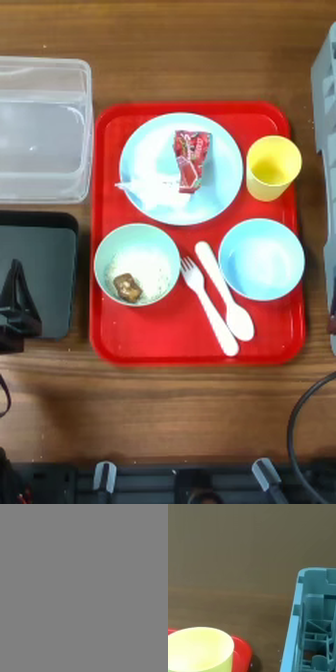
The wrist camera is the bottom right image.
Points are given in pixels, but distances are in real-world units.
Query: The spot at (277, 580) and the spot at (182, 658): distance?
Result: Best guess: 32.7 centimetres.
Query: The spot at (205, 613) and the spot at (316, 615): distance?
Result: Best guess: 19.5 centimetres.
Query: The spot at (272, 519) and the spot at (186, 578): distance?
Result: Best guess: 21.6 centimetres.
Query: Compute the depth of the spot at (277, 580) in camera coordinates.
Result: About 61.9 centimetres from the camera.
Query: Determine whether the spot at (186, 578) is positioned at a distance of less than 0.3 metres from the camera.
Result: No
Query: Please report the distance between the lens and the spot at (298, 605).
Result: It's about 35.6 centimetres away.
